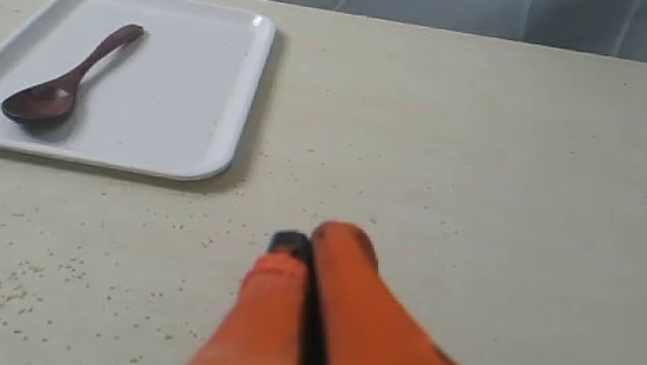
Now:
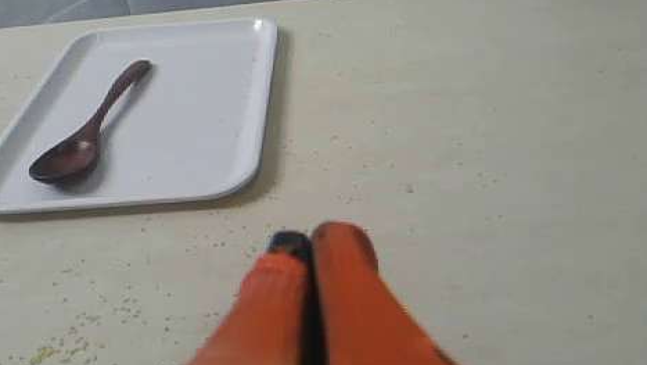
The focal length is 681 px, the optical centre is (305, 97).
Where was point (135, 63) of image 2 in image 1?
[128, 25]
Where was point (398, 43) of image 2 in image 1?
[389, 75]
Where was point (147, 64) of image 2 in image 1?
[140, 30]
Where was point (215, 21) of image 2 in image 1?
[216, 6]
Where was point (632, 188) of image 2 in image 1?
[583, 271]
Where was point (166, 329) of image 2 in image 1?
[109, 298]
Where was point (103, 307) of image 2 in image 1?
[48, 260]
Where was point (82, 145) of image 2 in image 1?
[60, 93]
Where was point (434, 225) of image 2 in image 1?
[391, 260]
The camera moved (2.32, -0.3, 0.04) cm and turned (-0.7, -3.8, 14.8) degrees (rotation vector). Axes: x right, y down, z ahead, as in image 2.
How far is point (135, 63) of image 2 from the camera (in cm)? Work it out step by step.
Match in image 1: (128, 25)
Lens distortion: small
With the camera's turn undone = (128, 25) rotated by (0.7, 3.8, -14.8) degrees = (162, 59)
Disparity in x = 162 - 135 = 27 px
Pixels from centre = 162 - 305 = -143 px
Depth = (focal length * move right - pixels from centre * move ahead) / disparity = (681 * 2.32 - (-143) * 0.04) / 27 = (1579.92 - (-5.72)) / 27 = 1585.64 / 27 = 58.7 cm
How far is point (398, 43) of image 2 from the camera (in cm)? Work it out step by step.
Match in image 1: (389, 75)
Lens distortion: small
With the camera's turn undone = (389, 75) rotated by (0.7, 3.8, -14.8) degrees = (425, 40)
Disparity in x = 425 - 398 = 27 px
Pixels from centre = 425 - 305 = 120 px
Depth = (focal length * move right - pixels from centre * move ahead) / disparity = (681 * 2.32 - 120 * 0.04) / 27 = (1579.92 - 4.8) / 27 = 1575.12 / 27 = 58.3 cm
